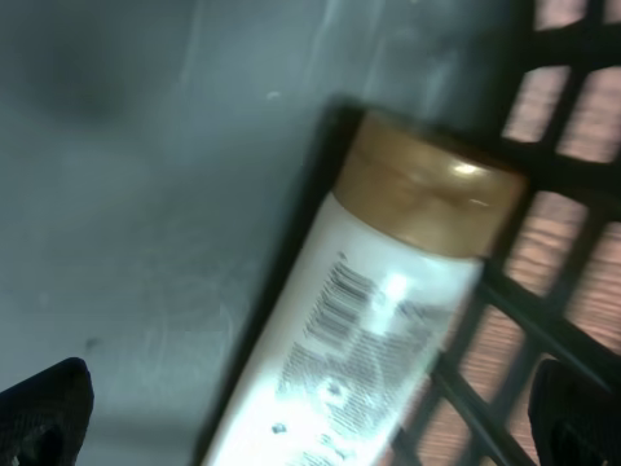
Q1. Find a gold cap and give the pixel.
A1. (422, 189)

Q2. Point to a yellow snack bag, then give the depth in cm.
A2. Not found

